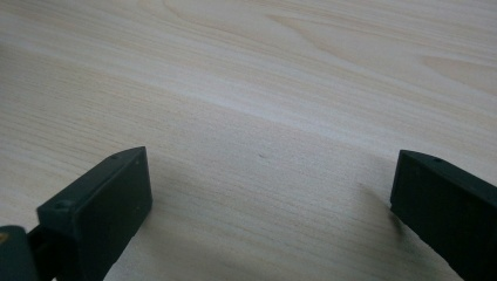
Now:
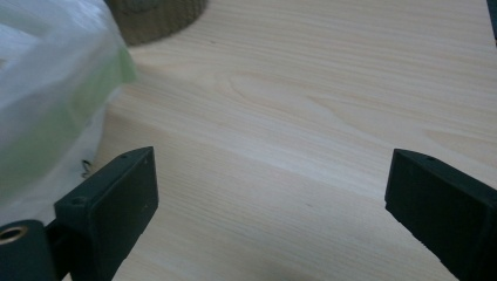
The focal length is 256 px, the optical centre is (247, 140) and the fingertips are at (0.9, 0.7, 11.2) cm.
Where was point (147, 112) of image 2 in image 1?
[32, 36]
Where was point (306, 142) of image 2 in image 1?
[262, 72]
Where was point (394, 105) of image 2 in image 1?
[381, 27]
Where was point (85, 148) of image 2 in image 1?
out of view
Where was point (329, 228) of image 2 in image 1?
[290, 187]
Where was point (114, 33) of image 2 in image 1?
out of view
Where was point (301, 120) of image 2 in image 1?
[257, 44]
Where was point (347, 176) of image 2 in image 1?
[317, 115]
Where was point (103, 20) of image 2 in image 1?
out of view
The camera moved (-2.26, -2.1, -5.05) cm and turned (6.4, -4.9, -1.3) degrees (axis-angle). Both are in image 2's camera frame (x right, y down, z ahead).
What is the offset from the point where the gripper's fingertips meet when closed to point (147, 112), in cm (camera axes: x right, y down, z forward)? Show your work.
Same point in image 1: (32, 36)
Lens distortion: small
Without the rotation = (32, 36) rotated by (-6.4, 4.9, 1.3) degrees = (76, 69)
Shift in x = 76 - 147 = -71 px
Pixels from centre = 76 - 247 = -171 px
Depth = (focal length * move right - pixels from centre * move ahead) / shift = (256 * (-2.26) - (-171) * (-5.05)) / (-71) = (-578.56 - 863.55) / (-71) = -1442.11 / (-71) = 20.3 cm
Right of the camera = (x - centre x) * depth / focal length = (147 - 247) * 20.3 / 256 = -7.9 cm
Down from the camera = (y - centre y) * depth / focal length = (112 - 140) * 20.3 / 256 = -2.2 cm
From the fingertips = (right, down, depth) - fingertips = (-7.9, -2.2, 20.3) - (0.9, 0.7, 11.2) = (-8.8, -2.9, 9.1) cm
Between the fingers? no
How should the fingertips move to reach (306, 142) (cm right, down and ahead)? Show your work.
Same point in image 1: (262, 72)
Lens distortion: small
Without the rotation = (262, 72) rotated by (-6.4, 4.9, 1.3) degrees = (285, 102)
Shift in y = 102 - 142 = -40 px
Pixels from centre = 102 - 140 = -38 px
Depth = (focal length * move down - pixels from centre * move ahead) / shift = (256 * (-2.1) - (-38) * (-5.05)) / (-40) = (-537.6 - 191.9) / (-40) = -729.5 / (-40) = 18.2 cm
Right of the camera = (x - centre x) * depth / focal length = (306 - 247) * 18.2 / 256 = 4.2 cm
Down from the camera = (y - centre y) * depth / focal length = (142 - 140) * 18.2 / 256 = 0.1 cm
From the fingertips = (right, down, depth) - fingertips = (4.2, 0.1, 18.2) - (0.9, 0.7, 11.2) = (3.3, -0.6, 7.0) cm
Between the fingers? no
